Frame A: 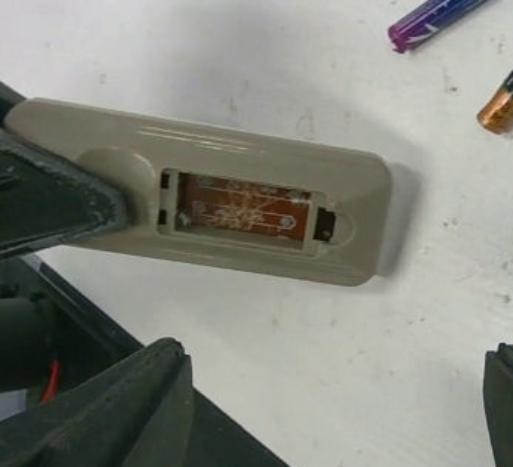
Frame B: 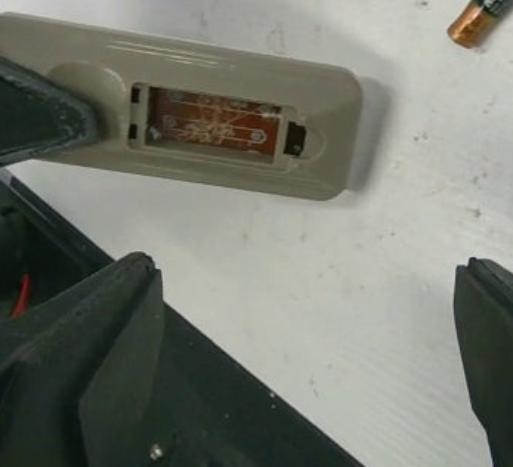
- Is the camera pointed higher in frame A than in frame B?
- yes
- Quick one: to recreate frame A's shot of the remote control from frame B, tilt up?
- yes
